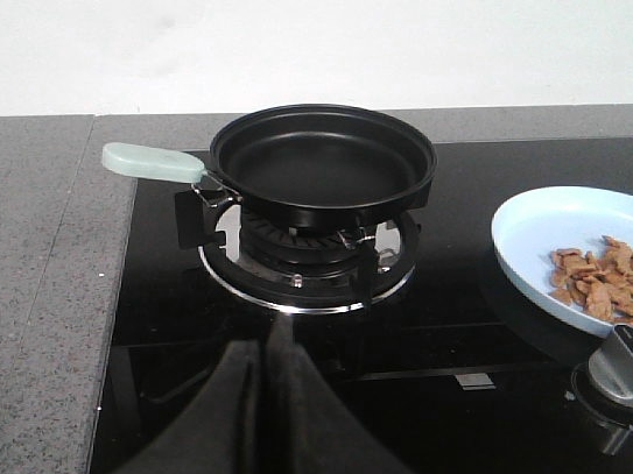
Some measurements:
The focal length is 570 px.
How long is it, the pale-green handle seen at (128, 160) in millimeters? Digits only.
64
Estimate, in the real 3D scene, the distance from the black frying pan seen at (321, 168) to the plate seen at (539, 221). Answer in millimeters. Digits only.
193
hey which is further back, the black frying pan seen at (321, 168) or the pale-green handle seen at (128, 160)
black frying pan
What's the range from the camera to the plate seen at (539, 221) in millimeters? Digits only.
488
